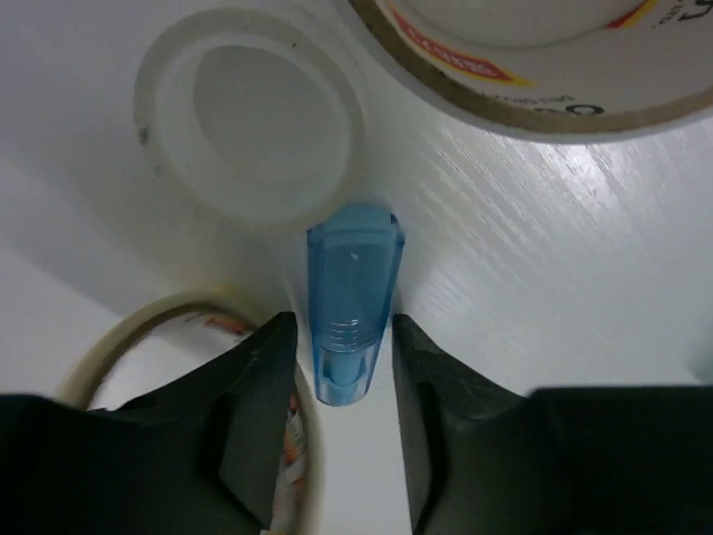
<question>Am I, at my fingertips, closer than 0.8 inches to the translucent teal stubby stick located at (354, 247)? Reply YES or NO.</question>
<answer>NO</answer>
